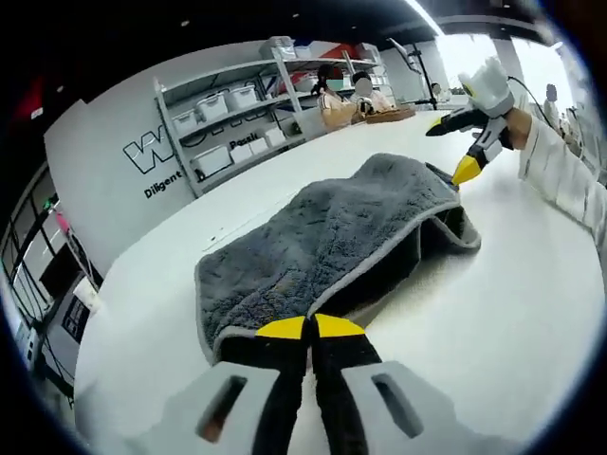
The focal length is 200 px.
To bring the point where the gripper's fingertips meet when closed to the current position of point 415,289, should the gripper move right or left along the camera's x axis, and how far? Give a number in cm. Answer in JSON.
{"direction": "right", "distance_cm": 9.1}

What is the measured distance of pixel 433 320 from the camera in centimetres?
11.2

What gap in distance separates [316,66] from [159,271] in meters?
3.769

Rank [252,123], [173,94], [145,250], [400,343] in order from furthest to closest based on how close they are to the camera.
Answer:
[252,123] > [173,94] > [145,250] > [400,343]

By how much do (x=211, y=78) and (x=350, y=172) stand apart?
230.1cm

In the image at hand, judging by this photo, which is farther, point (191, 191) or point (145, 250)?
point (191, 191)

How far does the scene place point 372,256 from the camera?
136mm

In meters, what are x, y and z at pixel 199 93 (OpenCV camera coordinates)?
(-1.410, -1.760, 1.911)

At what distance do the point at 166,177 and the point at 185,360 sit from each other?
254.7cm

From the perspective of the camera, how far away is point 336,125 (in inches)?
54.78

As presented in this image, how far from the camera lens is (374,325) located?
0.426 ft

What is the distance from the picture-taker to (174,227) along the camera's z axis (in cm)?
57.4

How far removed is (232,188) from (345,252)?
66.1cm

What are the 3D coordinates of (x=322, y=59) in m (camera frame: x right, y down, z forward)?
(0.249, -2.673, 2.346)

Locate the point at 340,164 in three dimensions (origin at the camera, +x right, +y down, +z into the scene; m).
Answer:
(0.086, -0.166, 0.505)

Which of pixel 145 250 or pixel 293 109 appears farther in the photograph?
pixel 293 109

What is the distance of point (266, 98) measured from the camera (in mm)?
2252

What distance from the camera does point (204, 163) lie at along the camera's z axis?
75.10 inches

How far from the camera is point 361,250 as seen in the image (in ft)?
0.478

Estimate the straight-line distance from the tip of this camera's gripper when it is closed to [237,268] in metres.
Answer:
0.105

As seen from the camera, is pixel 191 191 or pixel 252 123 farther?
pixel 252 123

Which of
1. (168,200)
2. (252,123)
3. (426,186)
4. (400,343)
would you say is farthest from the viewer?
(252,123)

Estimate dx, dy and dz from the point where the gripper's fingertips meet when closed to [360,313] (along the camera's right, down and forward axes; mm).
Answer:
(44, 16, 18)

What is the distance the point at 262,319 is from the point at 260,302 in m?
0.016

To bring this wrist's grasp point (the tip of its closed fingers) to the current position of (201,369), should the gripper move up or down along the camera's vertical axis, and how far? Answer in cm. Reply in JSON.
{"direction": "down", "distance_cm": 7.7}

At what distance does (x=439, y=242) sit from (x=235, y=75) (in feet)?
9.225

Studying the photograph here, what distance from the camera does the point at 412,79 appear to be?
387.9cm
